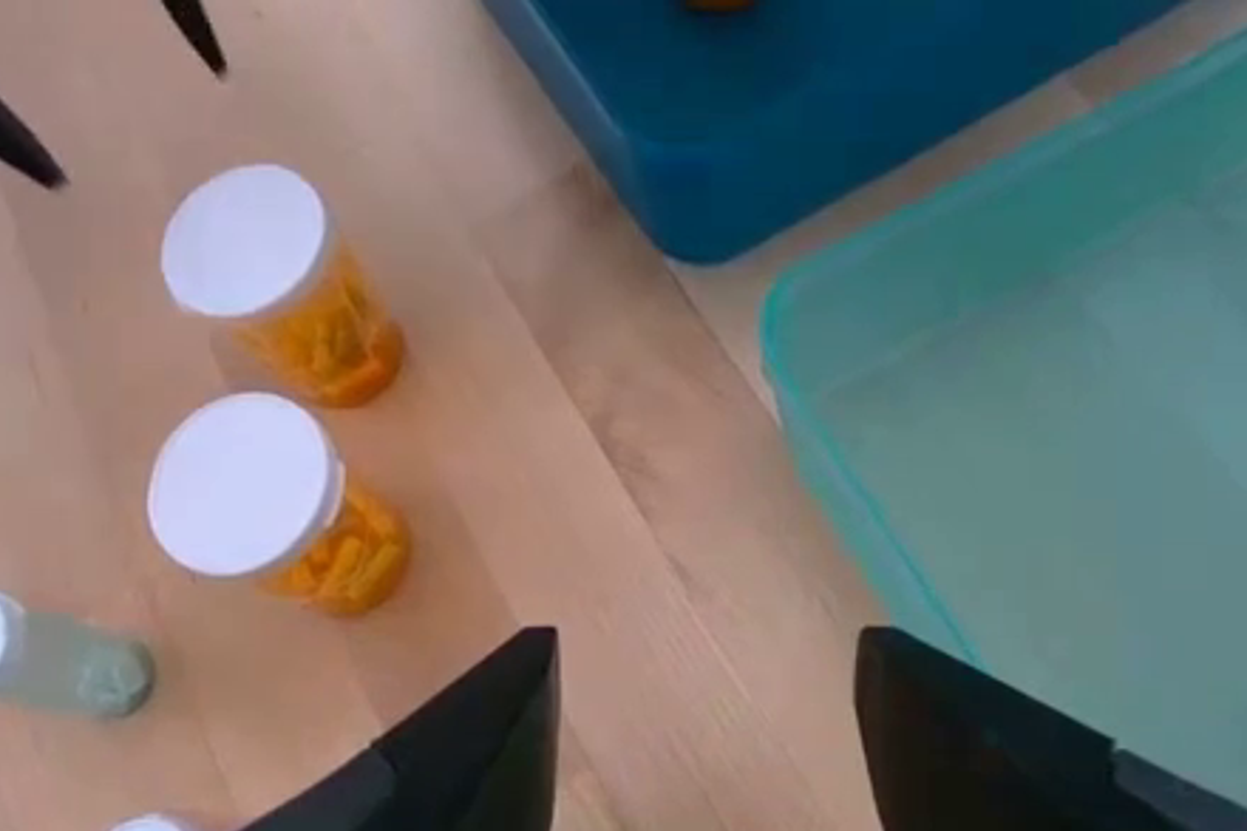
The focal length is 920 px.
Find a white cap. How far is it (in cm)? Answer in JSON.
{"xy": [250, 477], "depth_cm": 20.3}
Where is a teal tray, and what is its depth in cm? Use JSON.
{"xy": [1149, 370], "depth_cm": 25.1}
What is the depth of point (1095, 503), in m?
0.242
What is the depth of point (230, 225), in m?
0.227
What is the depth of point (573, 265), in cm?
28.5
